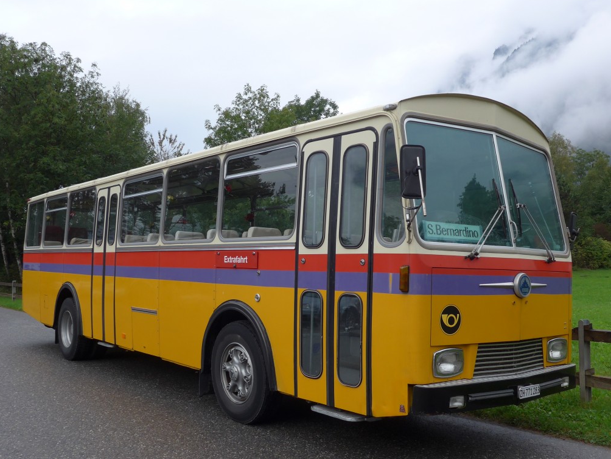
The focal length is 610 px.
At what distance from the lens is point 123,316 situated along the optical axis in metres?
8.45

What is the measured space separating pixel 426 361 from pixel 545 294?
1.57m

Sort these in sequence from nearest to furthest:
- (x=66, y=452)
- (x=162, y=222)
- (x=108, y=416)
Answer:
1. (x=66, y=452)
2. (x=108, y=416)
3. (x=162, y=222)

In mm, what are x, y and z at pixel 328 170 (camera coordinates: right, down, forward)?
(200, -518, 5411)

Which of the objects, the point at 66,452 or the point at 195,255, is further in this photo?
the point at 195,255

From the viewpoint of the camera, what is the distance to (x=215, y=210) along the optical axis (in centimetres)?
678

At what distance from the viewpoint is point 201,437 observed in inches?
225

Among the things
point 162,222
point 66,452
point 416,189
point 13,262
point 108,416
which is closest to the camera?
point 416,189

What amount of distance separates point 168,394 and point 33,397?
5.27 ft

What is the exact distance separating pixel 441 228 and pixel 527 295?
3.49 ft

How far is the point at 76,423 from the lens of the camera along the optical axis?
615 cm

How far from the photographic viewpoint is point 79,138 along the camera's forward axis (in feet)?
90.1

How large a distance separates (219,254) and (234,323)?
2.58ft

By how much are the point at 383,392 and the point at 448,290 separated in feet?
3.02

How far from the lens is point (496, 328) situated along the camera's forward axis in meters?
4.95

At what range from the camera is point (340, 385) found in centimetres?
499

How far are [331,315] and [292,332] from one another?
0.54 meters

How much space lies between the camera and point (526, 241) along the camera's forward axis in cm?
541

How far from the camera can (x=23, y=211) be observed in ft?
89.8

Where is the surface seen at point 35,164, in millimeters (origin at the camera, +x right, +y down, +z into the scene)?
(-11578, -2766, 26206)

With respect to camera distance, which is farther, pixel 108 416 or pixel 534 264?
pixel 108 416

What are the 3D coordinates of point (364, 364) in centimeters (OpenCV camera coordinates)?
(47, 106, 479)

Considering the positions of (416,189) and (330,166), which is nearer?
(416,189)
